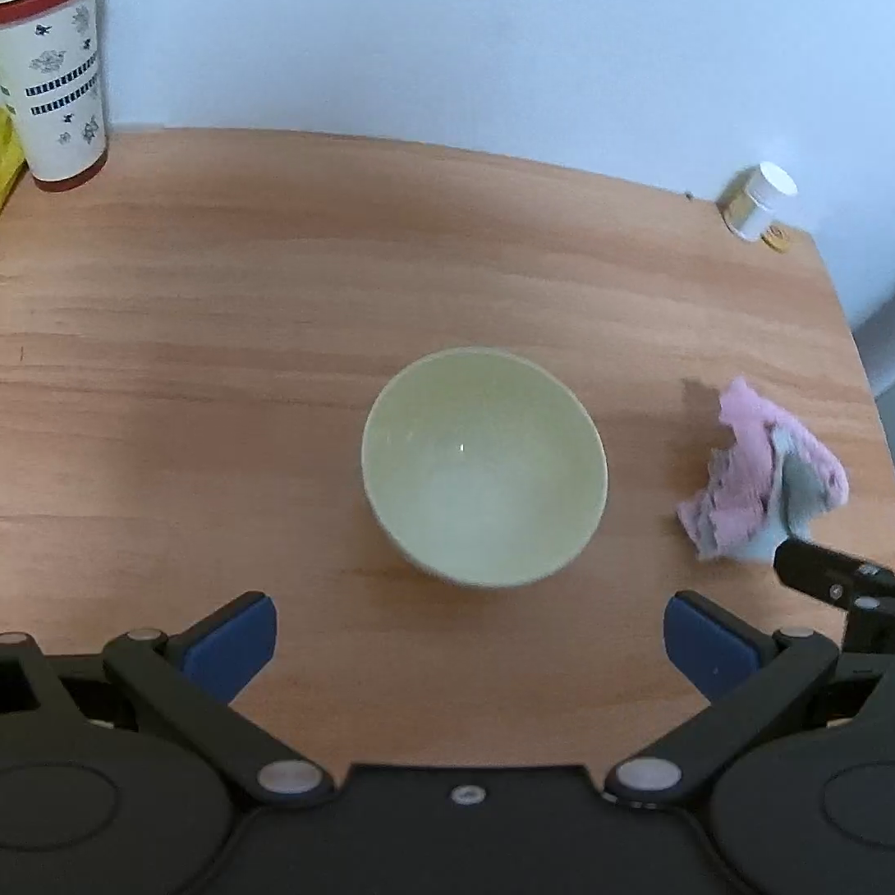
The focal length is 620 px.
Q: The cloth near (779, 475) is where the patterned white canister has to end up. Which way does it move, left or right?
A: right
Q: Is the width of the bowl near (482, 457) shorter than 20 centimeters? Answer yes or no.
A: yes
Q: Along the horizontal axis of the image, is the patterned white canister left or right of the bowl near (482, 457)?
A: left
Q: Using the cloth near (779, 475) as the anchor, which vertical direction in the image is the patterned white canister? Answer up or down.
A: up
Q: Looking from the bowl near (482, 457) in the image, is the patterned white canister up or down?
A: up
